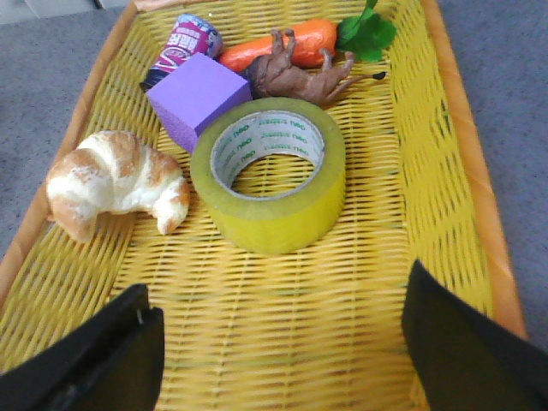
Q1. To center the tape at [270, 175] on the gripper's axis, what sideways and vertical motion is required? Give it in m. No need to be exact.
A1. Left: 0.01 m / down: 0.04 m

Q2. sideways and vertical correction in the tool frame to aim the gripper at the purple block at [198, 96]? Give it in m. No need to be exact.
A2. Left: 0.06 m / up: 0.03 m

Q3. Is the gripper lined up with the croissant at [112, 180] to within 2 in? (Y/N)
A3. N

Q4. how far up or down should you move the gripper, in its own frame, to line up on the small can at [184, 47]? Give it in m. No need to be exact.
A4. Up: 0.06 m

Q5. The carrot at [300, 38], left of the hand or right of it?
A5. Right

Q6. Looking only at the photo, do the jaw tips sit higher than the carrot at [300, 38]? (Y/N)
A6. N

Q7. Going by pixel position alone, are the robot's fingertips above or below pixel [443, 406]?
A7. Above

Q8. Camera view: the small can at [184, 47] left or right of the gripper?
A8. Left

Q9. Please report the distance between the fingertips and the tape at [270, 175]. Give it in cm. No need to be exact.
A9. 24 cm

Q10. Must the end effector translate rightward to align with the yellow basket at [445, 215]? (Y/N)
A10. Y

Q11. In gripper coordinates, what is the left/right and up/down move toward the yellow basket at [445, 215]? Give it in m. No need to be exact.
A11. Right: 0.10 m / down: 0.03 m

